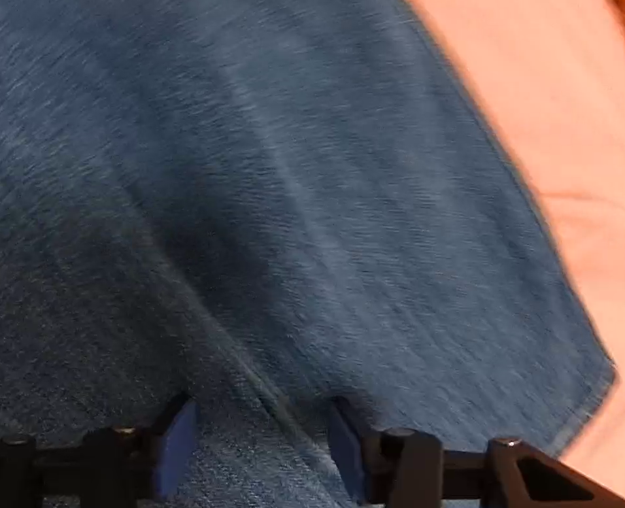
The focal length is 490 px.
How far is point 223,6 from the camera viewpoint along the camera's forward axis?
182mm

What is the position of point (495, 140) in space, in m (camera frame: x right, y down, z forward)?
(0.104, -0.065, 0.256)

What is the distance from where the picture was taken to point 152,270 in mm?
162

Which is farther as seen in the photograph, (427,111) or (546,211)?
(546,211)

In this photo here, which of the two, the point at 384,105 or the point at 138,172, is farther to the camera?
the point at 384,105

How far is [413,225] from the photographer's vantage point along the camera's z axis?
215mm

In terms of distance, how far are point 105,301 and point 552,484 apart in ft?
0.469

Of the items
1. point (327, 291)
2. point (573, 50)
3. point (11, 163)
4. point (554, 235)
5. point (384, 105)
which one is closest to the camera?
point (11, 163)

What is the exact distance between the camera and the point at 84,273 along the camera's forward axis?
0.152 metres

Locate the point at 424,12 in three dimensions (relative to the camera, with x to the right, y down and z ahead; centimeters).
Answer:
(6.6, -13.9, 25.0)

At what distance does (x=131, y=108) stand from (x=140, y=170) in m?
0.024

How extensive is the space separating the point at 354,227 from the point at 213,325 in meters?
0.071

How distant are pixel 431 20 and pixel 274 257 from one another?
0.176 m

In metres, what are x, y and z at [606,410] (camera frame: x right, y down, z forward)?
(0.232, 0.115, 0.314)

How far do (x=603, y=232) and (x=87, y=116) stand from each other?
1.138ft

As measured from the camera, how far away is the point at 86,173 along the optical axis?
154 millimetres

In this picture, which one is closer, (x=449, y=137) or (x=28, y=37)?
(x=28, y=37)

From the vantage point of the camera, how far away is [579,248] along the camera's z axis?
0.303 meters

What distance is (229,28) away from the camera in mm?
181

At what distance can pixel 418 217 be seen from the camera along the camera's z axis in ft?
0.712

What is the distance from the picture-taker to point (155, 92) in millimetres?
166

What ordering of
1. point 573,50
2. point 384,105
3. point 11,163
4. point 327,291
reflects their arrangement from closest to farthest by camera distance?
point 11,163
point 327,291
point 384,105
point 573,50

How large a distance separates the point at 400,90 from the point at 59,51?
151 millimetres
